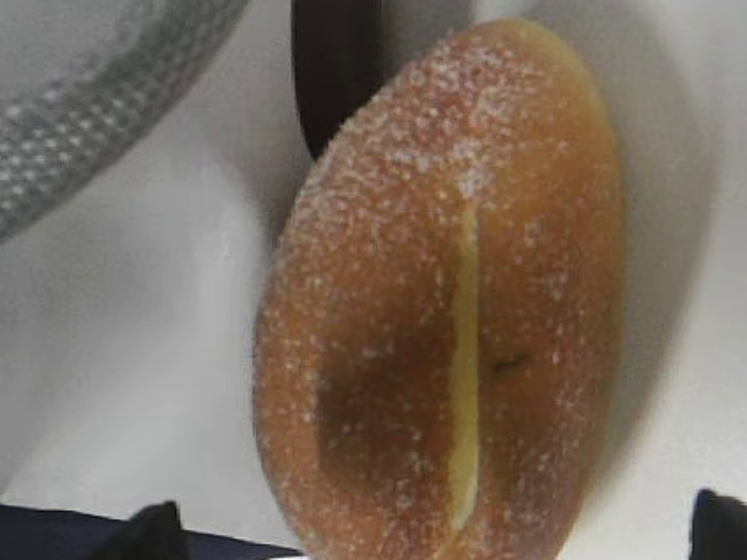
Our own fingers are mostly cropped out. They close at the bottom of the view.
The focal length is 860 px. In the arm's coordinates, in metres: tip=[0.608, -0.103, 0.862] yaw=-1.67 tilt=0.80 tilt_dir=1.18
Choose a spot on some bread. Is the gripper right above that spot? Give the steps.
Bread: pixel (437, 329)
Where the gripper would land: (698, 440)
Error right in the image: about -0.017 m
Error up in the image: about 0.028 m
Image right, in the arm's axes = (cos(yaw), sin(yaw)) = (cos(-1.67), sin(-1.67)) = (-0.099, -0.995)
Image up, in the arm's axes = (-sin(yaw), cos(yaw)) = (0.995, -0.099)
Move = error right * image right + error up * image up = -0.017 * (-0.099, -0.995) + 0.028 * (0.995, -0.099) = (0.030, 0.014) m
Target = tip + move = (0.608, -0.103) + (0.030, 0.014) = (0.638, -0.089) m
Distance to move = sqrt(0.030^2 + 0.014^2) = 0.033 m
Lined up (within 0.02 m)? 0.033 >= 0.02, so no
